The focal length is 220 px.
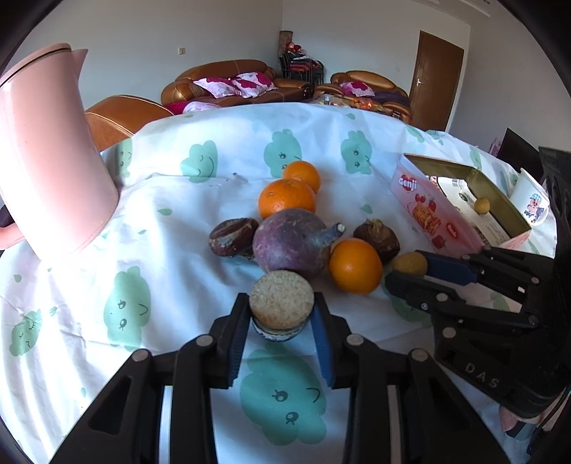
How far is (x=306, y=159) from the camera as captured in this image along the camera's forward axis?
245 millimetres

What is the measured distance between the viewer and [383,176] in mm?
246

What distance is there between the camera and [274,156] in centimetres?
24.0

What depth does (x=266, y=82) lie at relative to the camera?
7.795ft

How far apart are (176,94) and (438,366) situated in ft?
8.36

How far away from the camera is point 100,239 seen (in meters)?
0.17

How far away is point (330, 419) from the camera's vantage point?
0.287 ft

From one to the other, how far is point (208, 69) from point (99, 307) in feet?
9.34

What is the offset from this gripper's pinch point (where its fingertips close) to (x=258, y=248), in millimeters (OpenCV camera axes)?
(-12, -32, 0)

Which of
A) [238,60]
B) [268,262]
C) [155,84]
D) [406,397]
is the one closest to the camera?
[406,397]

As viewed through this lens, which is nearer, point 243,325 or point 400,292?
point 243,325

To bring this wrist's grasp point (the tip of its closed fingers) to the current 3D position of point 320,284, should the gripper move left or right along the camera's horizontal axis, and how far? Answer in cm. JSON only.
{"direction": "right", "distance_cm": 2.9}

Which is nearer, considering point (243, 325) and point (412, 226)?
point (243, 325)

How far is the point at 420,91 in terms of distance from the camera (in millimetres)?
2641

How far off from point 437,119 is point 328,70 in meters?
2.29

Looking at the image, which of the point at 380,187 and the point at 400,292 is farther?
the point at 380,187

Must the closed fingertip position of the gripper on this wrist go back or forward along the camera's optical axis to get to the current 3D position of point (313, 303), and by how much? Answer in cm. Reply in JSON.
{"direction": "back", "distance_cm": 2.3}

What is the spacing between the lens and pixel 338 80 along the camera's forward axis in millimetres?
2887

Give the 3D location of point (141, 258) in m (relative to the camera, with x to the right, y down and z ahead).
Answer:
(-0.110, 0.011, 0.149)

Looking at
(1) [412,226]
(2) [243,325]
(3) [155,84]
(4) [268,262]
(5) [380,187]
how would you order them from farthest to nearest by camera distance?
(3) [155,84] → (5) [380,187] → (1) [412,226] → (4) [268,262] → (2) [243,325]

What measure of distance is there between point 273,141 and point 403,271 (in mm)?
194

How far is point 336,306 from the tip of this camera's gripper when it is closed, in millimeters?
39

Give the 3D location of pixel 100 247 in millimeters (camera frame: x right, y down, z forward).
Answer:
(-175, 3, 161)

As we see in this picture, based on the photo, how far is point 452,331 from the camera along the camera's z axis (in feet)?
0.24

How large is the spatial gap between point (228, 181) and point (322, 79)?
4339 millimetres

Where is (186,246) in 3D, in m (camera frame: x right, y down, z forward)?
(-0.071, 0.002, 0.157)

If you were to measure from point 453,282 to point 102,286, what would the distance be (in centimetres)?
27.1
